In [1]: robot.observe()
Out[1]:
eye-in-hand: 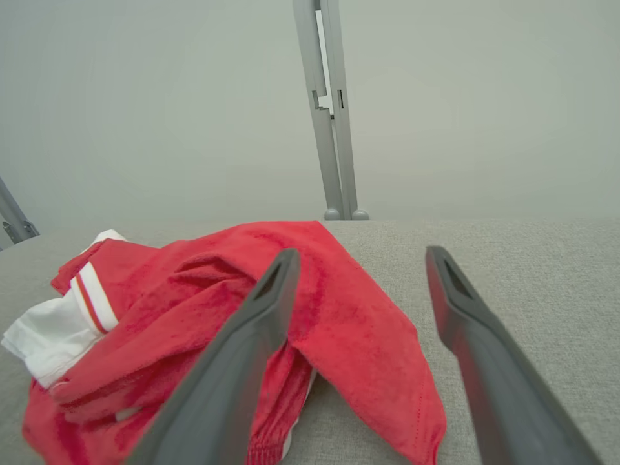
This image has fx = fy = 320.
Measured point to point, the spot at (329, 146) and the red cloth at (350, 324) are 22 inches apart.
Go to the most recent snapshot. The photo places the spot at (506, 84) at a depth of 20 inches.
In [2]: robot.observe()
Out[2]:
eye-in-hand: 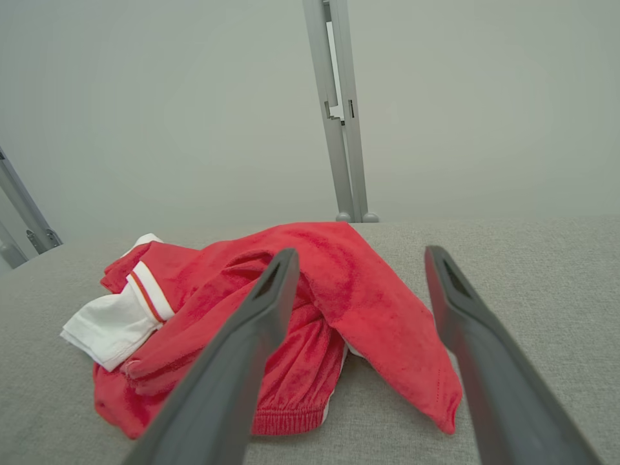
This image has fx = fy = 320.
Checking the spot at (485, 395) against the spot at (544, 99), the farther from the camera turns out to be the spot at (544, 99).
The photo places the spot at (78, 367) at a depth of 12 inches.
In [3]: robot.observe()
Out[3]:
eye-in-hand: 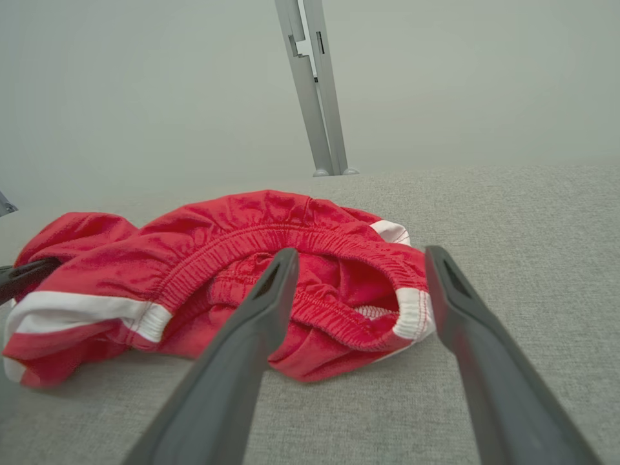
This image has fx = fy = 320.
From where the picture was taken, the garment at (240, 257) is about 8 inches away.
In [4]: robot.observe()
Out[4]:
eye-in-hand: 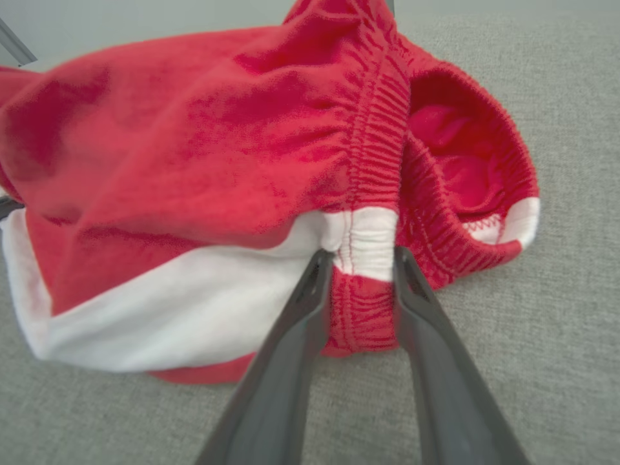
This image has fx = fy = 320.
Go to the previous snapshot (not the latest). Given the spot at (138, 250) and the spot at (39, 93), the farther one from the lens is the spot at (39, 93).
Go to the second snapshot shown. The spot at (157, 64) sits 29 inches from the camera.
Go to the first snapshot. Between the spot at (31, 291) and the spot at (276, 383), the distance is 15 inches.
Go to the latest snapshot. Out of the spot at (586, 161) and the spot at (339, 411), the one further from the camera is the spot at (586, 161).
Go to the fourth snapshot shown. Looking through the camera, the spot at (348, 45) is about 4 inches away.
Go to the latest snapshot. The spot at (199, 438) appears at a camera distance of 4 inches.
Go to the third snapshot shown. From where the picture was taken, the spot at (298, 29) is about 22 inches away.
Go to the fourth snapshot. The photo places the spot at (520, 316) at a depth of 4 inches.
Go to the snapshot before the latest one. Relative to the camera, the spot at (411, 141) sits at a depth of 24 inches.
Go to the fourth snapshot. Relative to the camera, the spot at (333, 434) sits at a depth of 4 inches.
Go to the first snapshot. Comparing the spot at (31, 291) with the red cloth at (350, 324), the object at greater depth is the spot at (31, 291).
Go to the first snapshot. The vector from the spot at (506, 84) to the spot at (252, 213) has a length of 24 inches.
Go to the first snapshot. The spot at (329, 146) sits 27 inches from the camera.
